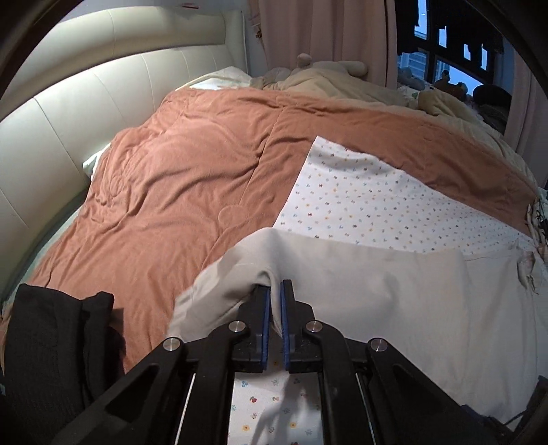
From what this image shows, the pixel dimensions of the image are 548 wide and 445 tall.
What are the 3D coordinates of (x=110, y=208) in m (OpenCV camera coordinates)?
(-0.369, -0.054, 0.378)

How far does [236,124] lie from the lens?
1.462 feet

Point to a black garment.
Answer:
(51, 342)

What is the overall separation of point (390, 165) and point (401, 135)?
106 millimetres

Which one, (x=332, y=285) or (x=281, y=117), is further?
(x=281, y=117)

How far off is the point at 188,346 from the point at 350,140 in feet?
1.603

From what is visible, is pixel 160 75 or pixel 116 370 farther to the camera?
pixel 160 75

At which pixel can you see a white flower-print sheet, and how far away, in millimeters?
[360, 192], 409 millimeters

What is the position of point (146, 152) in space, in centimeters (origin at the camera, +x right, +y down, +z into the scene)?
(-29.2, -18.7, 40.6)

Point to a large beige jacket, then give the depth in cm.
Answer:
(394,291), 28.4 cm

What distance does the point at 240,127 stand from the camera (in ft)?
1.448

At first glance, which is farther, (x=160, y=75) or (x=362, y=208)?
(x=160, y=75)

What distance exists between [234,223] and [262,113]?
0.303 m

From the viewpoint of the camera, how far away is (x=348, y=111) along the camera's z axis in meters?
0.477

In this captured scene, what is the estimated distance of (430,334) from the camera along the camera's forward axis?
22.8 centimetres

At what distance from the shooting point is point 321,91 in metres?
0.534

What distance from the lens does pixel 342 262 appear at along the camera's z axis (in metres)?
0.321

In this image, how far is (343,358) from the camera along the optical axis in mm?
64

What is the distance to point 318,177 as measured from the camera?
1.372ft

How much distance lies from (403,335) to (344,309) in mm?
105

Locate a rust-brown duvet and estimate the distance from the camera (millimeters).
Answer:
(178, 178), 376 millimeters

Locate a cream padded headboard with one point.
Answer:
[69,110]
